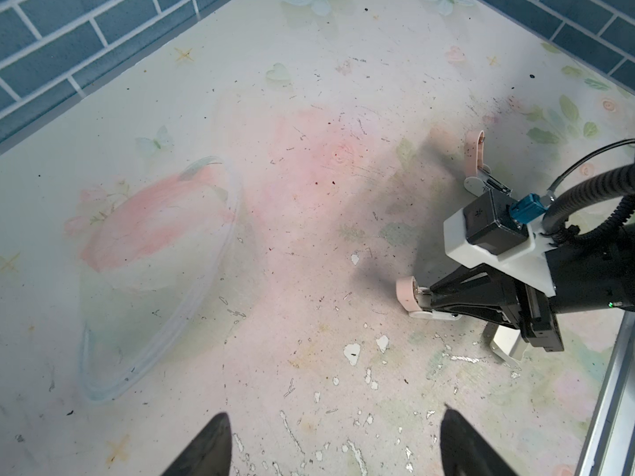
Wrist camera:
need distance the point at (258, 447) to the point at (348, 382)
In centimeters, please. ~10 cm
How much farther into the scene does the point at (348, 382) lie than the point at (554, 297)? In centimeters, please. ~8 cm
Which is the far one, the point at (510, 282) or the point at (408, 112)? the point at (408, 112)
